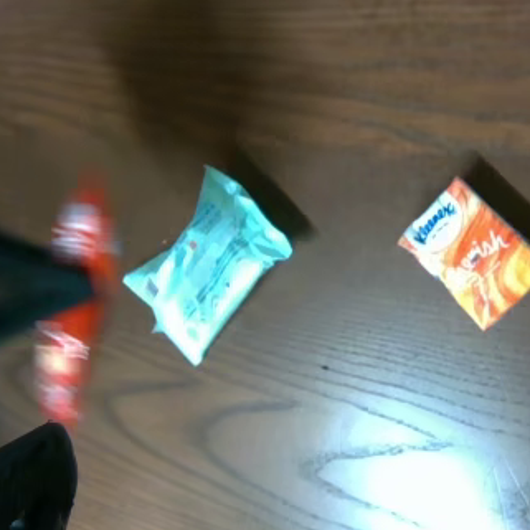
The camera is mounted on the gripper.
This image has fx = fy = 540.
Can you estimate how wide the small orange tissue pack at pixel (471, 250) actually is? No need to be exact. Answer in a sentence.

Measured across, the small orange tissue pack at pixel (471, 250) comes to 5 centimetres.

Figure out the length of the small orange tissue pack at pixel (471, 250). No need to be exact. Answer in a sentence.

The true length of the small orange tissue pack at pixel (471, 250), not its pixel size, is 7 centimetres.

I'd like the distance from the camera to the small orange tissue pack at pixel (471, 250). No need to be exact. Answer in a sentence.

The estimated depth of the small orange tissue pack at pixel (471, 250) from the camera is 29 centimetres.

